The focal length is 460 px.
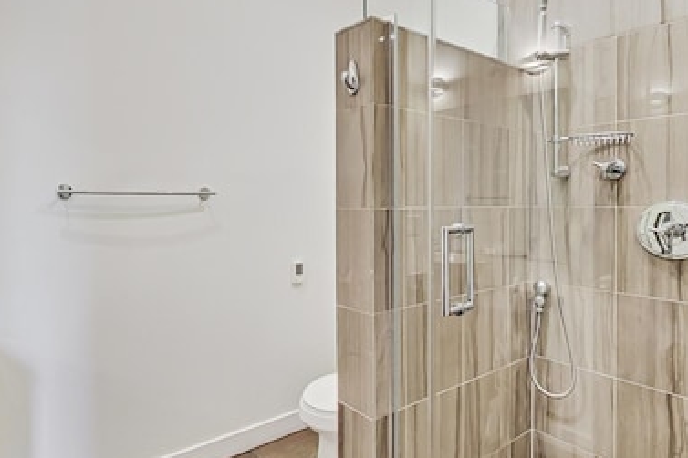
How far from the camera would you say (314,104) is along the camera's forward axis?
258cm

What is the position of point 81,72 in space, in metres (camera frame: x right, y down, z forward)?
(-1.05, -0.62, 1.71)

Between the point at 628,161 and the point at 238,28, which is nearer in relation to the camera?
the point at 628,161

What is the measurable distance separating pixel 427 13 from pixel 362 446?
135 cm

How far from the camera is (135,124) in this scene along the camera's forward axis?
1.85 meters

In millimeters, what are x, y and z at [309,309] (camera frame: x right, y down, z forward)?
(-218, 464, 2596)

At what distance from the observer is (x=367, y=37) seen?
4.35 feet

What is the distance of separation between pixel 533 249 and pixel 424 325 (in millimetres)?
710

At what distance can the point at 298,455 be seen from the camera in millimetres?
2265

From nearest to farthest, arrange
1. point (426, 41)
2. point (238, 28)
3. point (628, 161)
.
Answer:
point (426, 41), point (628, 161), point (238, 28)

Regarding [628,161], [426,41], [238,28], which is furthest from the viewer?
[238,28]

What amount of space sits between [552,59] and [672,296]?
95 cm

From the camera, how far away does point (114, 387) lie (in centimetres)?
179

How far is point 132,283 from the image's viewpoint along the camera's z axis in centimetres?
185

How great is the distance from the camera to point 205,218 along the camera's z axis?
2.10 meters

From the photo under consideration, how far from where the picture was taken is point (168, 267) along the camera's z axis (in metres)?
1.97

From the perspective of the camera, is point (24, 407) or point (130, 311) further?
point (130, 311)

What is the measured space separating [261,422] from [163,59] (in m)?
1.84

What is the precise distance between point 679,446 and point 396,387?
1002mm

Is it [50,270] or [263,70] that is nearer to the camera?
[50,270]

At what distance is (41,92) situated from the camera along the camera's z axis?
5.26ft

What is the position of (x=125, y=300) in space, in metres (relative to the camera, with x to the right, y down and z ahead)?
(-0.95, 0.31, 1.83)

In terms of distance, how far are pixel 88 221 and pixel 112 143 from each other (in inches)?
13.4
